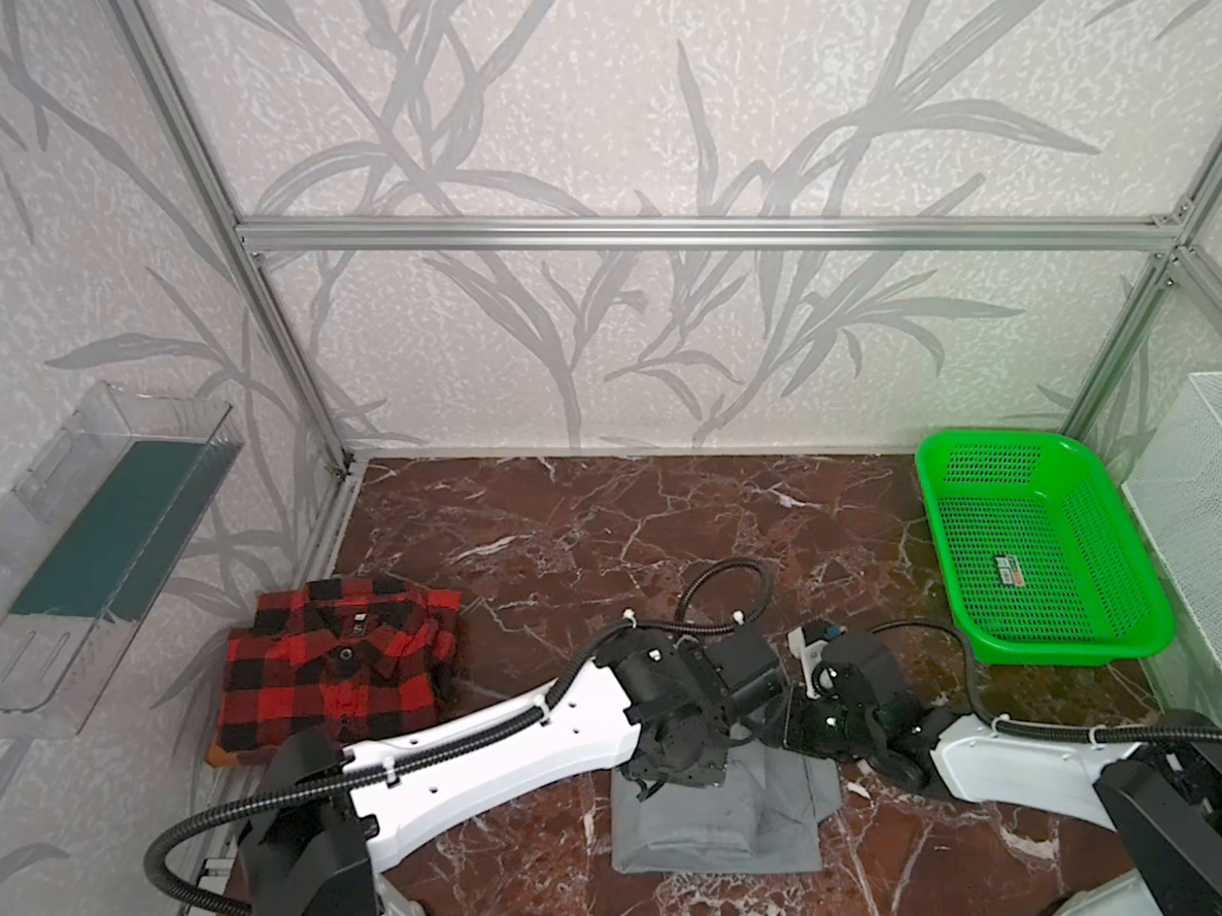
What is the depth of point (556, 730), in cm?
49.3
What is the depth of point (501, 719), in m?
0.48
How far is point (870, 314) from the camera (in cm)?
109.7
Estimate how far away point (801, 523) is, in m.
1.16
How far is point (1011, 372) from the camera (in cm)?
118.3
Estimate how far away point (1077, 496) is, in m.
1.13
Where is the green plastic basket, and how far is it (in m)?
(1042, 564), 1.109 m
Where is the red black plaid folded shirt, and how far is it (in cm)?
(323, 650), 90.9 cm
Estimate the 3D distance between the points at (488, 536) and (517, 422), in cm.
21.1
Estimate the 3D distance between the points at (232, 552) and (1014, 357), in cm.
115.8
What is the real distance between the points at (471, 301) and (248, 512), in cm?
42.5
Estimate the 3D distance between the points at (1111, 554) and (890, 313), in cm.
45.5
